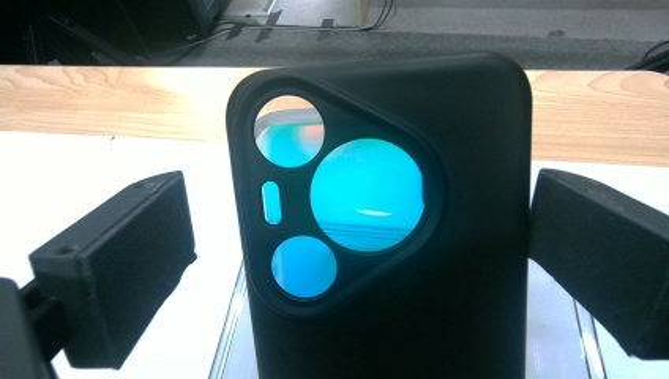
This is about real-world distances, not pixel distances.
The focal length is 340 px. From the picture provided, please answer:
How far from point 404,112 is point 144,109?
285mm

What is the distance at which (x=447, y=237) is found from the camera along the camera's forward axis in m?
0.095

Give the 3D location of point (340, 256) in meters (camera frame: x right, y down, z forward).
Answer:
(0.002, 0.019, 0.097)

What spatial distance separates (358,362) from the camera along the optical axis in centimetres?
9.0

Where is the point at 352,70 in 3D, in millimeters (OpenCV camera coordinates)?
(4, -26, 76)

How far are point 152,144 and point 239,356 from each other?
0.536 ft

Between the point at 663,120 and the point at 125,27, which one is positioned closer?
the point at 663,120

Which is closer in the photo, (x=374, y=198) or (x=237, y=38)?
(x=374, y=198)

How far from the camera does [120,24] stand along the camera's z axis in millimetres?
1178

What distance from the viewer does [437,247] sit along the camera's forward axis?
9.6cm

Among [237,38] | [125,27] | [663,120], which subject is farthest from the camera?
[237,38]

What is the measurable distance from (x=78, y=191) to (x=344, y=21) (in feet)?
4.728

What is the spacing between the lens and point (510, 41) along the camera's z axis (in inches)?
53.07

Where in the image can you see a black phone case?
(442,316)

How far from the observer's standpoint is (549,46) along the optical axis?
4.278 feet

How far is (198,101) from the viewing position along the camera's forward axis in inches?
11.64

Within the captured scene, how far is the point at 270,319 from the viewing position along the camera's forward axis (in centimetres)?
9.7

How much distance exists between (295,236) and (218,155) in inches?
6.16
